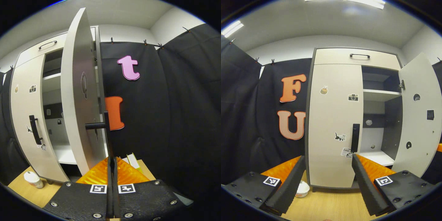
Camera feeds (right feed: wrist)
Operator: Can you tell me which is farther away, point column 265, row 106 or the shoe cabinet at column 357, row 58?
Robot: point column 265, row 106
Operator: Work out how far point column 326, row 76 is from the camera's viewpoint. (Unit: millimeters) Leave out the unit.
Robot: 471
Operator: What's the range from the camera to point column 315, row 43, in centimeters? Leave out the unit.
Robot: 152.5
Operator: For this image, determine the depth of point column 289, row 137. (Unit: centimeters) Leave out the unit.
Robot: 90.9
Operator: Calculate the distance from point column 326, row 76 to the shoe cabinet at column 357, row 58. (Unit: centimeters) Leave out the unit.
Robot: 21.6
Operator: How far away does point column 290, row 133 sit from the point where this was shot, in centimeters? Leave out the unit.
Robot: 90.8
